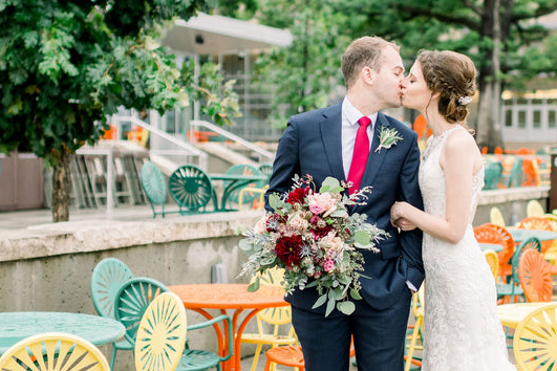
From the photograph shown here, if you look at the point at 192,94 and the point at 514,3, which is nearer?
the point at 192,94

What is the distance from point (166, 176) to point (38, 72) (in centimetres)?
990

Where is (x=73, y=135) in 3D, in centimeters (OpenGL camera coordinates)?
(-165, 40, -788)

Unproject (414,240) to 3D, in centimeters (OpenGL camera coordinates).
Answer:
(58, -23, -398)

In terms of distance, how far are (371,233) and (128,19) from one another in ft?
15.3

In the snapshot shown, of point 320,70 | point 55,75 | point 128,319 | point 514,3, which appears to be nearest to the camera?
point 128,319

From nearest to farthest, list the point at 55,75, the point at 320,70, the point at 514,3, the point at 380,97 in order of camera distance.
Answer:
the point at 380,97
the point at 55,75
the point at 320,70
the point at 514,3

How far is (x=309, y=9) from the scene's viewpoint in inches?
820

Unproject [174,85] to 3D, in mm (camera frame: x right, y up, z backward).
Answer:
(-802, 778, -7515)

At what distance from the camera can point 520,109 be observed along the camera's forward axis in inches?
2131

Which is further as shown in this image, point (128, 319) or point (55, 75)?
point (55, 75)

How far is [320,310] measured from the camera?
153 inches

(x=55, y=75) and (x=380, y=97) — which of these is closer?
(x=380, y=97)

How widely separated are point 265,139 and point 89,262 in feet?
96.0

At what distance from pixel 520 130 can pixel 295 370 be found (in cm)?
4887

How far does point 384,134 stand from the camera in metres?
3.85

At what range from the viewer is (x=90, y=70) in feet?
23.6

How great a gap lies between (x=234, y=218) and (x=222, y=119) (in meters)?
0.87

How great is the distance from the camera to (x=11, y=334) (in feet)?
13.5

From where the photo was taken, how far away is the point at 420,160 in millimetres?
4083

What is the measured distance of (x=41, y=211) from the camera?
50.9 feet

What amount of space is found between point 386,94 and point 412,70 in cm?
21

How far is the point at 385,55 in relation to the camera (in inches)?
154
